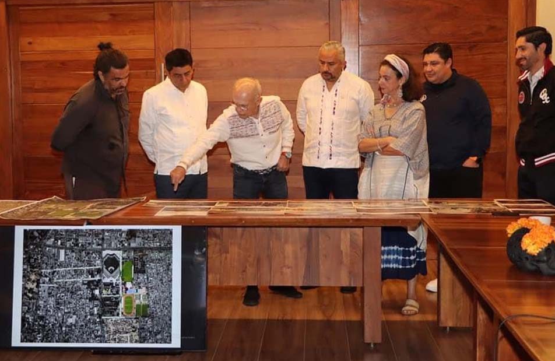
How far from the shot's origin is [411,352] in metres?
3.46

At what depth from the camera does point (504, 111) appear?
5388 mm

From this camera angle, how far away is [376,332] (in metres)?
3.52

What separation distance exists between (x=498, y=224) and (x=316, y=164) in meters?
1.68

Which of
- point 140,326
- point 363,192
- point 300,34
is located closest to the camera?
point 140,326

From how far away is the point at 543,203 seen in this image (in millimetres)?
3596

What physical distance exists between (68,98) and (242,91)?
2176mm

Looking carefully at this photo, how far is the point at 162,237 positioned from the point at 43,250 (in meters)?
0.58

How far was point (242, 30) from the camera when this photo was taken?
5480 mm

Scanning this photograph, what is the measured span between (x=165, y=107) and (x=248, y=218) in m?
1.46

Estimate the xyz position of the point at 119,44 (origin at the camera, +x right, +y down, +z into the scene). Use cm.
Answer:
(-122, -105, 559)

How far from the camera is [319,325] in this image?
3860mm

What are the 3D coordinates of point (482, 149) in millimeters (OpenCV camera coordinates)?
(1217, -187, 4286)

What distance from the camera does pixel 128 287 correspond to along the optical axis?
3384 mm

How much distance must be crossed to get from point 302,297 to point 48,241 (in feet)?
5.39

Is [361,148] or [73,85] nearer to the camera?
[361,148]

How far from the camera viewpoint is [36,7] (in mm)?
5660

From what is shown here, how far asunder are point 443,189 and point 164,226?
182 cm

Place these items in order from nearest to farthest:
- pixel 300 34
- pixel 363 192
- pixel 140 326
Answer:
pixel 140 326
pixel 363 192
pixel 300 34

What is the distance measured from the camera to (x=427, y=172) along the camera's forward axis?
3947mm

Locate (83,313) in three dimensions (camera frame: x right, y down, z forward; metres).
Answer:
(-0.91, 0.63, 3.41)

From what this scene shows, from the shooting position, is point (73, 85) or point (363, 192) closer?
point (363, 192)
